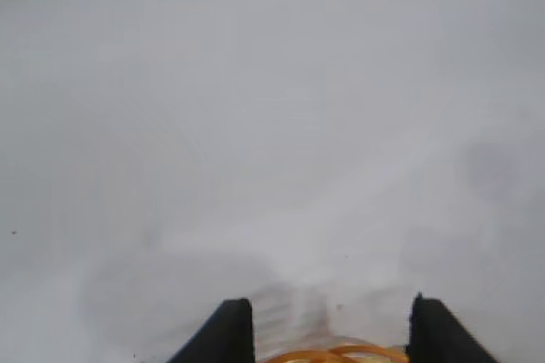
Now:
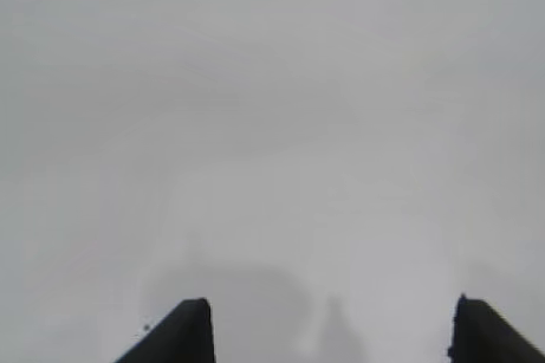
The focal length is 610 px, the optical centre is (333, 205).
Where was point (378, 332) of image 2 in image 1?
out of view
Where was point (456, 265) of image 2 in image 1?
out of view
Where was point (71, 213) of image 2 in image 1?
out of view
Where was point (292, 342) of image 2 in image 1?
out of view
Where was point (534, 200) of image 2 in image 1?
out of view
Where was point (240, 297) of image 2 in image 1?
out of view
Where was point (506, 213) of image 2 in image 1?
out of view
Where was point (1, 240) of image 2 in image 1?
out of view
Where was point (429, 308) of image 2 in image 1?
out of view
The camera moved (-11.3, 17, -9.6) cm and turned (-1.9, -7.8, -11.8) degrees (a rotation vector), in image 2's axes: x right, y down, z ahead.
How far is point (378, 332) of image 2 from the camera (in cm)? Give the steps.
In image 1: out of view, so can't triangulate
Depth by eye ≈ 33.4 cm
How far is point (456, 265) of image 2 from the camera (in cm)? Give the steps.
In image 1: out of view, so can't triangulate
Depth by eye ≈ 33.8 cm
